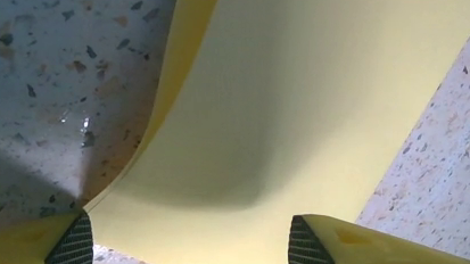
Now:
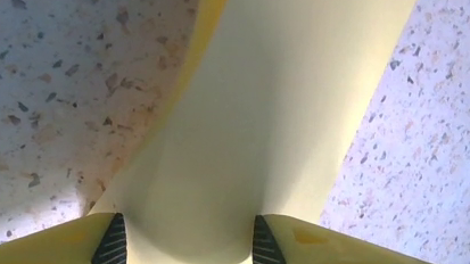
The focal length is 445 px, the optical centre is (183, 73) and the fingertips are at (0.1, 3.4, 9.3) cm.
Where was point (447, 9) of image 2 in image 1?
out of view
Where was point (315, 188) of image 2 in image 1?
[357, 180]
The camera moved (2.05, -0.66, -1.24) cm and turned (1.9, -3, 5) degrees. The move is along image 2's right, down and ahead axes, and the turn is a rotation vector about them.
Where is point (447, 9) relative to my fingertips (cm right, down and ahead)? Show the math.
Same point in image 1: out of view, so can't triangulate
Estimated depth ≈ 13.9 cm
Right of the camera ≈ 8.4 cm
Down from the camera ≈ -2.0 cm
From the fingertips = (right, down, depth) − fingertips = (8.4, -2.0, 13.9) − (0.1, 3.4, 9.3) = (8.3, -5.4, 4.6) cm
Between the fingers? no
